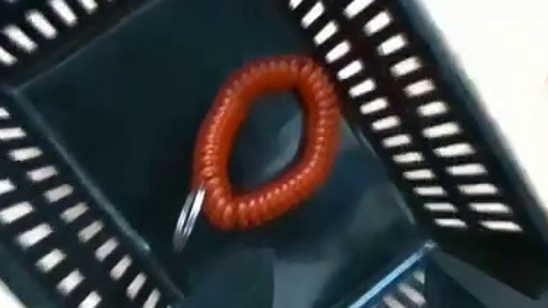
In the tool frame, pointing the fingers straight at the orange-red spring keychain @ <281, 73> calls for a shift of 22 mm to the left and 40 mm up.
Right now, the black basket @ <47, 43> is 113 mm from the gripper tips.
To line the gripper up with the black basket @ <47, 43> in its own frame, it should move 89 mm to the left and 50 mm up.
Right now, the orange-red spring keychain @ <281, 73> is 76 mm from the gripper tips.
